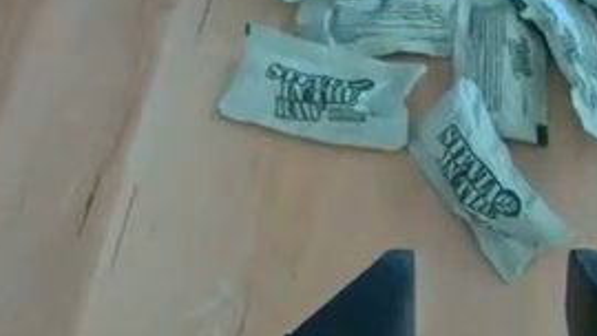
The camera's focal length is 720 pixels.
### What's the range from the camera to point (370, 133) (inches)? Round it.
It's 8 in away.

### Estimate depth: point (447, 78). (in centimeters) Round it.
That's 22 cm.

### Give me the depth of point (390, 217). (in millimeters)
I'd say 203 mm.

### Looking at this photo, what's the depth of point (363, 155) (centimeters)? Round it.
That's 21 cm.

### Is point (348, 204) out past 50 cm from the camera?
no

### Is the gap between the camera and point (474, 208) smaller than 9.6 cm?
no

